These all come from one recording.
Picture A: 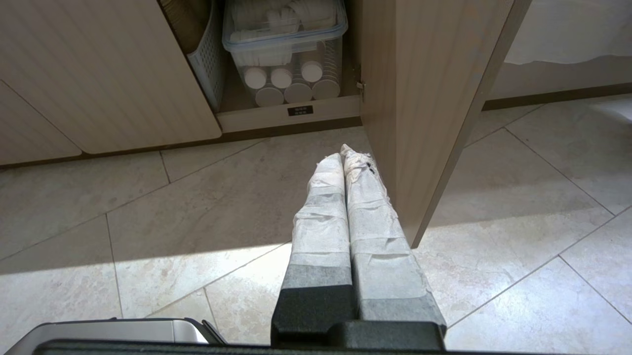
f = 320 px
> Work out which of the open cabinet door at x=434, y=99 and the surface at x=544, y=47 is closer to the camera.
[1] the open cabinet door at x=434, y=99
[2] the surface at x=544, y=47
1
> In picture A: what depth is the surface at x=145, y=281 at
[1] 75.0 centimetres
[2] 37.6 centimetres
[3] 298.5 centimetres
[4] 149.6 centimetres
1
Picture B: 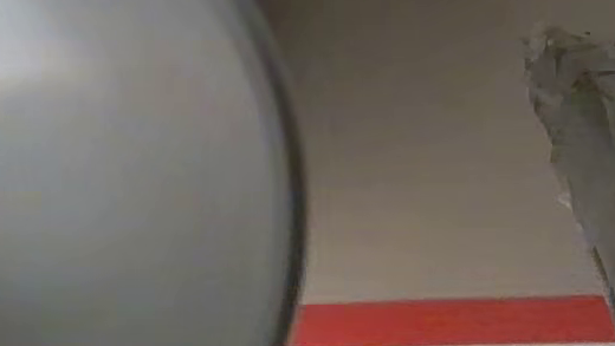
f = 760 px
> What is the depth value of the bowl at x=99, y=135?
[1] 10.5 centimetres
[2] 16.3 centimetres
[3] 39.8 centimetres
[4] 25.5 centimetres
2
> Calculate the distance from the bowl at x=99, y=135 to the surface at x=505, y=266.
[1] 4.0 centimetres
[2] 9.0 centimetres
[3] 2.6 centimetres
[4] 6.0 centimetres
2
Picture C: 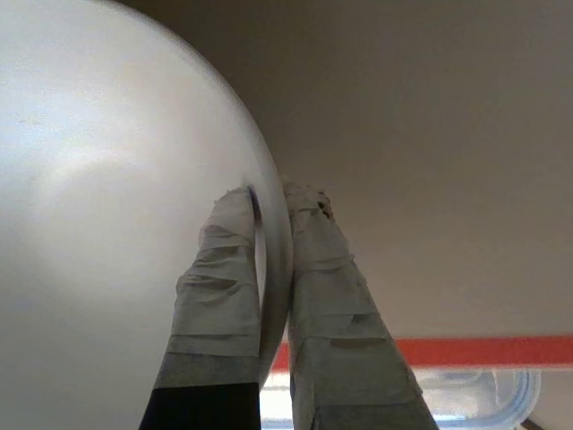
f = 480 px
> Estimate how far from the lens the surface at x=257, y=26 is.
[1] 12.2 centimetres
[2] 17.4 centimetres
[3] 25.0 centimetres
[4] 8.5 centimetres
2
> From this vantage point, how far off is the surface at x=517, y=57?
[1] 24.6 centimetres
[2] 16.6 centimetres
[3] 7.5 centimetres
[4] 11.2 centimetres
2
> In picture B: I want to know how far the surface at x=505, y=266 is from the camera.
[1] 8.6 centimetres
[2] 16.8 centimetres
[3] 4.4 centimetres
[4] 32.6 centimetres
2
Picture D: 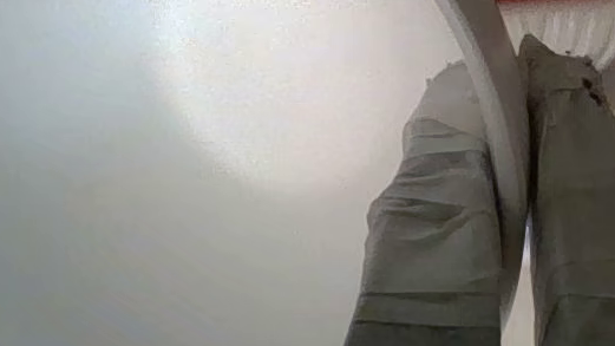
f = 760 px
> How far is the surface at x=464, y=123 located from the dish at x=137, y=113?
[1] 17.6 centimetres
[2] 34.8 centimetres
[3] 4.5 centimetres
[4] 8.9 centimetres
4
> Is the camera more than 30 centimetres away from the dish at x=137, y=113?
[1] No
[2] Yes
1
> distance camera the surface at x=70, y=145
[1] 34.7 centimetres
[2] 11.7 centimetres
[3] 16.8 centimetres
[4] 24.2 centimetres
3
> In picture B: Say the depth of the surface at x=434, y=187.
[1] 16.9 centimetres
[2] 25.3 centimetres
1
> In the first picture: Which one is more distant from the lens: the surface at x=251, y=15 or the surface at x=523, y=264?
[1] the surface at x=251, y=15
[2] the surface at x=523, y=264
1
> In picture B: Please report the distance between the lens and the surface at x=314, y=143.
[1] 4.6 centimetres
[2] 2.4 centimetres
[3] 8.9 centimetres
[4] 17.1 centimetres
4
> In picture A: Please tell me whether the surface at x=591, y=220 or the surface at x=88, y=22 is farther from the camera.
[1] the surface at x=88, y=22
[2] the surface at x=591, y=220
2
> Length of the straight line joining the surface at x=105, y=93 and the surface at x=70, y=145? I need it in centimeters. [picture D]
1.3 centimetres
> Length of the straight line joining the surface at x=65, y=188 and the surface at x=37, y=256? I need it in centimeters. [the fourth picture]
1.5 centimetres
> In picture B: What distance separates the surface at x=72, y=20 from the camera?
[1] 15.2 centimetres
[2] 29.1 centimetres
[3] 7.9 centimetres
1
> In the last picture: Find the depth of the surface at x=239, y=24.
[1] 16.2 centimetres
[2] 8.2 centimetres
1
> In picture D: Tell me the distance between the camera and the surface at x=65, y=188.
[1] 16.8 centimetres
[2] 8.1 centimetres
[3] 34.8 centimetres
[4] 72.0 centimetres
1
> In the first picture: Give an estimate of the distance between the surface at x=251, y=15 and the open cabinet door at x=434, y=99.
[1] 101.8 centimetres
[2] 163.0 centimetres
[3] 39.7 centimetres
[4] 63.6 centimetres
4
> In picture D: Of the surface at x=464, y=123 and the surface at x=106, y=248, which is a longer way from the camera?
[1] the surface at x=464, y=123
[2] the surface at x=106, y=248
2
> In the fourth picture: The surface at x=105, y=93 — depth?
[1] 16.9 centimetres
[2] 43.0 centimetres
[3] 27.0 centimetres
1
